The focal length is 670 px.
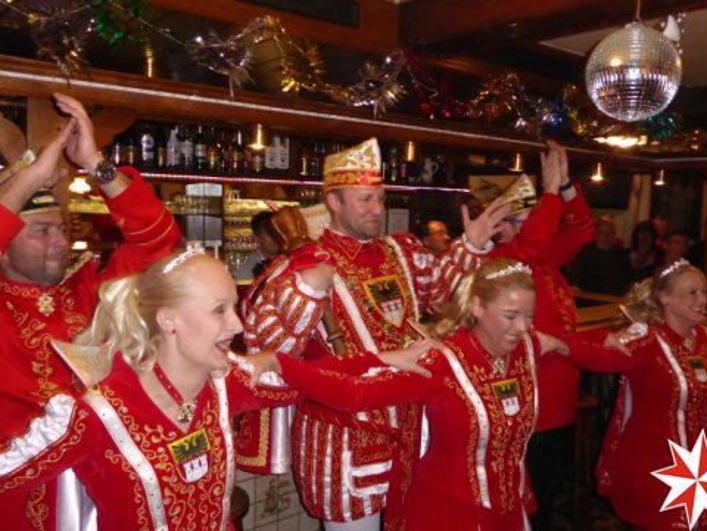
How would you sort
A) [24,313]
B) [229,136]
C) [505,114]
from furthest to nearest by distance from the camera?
1. [229,136]
2. [505,114]
3. [24,313]

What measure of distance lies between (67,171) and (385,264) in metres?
1.14

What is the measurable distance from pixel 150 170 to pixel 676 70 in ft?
12.1

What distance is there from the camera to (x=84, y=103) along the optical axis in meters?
2.36

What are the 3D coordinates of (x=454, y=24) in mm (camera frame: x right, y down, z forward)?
(548, -1306, 3616)

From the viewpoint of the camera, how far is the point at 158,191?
6161 millimetres

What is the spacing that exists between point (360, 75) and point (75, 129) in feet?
4.64

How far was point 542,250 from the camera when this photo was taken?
309cm

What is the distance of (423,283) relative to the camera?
2756mm

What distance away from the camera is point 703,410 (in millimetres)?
2609

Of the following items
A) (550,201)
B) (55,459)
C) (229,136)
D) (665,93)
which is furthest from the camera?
(229,136)

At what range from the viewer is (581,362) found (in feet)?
8.01

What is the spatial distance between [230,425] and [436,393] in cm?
68

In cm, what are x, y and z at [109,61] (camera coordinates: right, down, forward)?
(-170, -143, 484)

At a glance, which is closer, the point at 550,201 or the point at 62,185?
the point at 62,185

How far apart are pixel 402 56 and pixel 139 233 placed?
152 cm

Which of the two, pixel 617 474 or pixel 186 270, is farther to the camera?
pixel 617 474

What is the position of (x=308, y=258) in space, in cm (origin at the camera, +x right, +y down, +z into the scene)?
(-15, -2, 226)

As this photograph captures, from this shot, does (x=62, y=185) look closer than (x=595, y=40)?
Yes

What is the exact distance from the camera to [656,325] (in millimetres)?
2698

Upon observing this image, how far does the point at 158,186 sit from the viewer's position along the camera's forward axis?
6.19 m

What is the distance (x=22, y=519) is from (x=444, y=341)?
1.23 m

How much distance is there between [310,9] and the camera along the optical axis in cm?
358
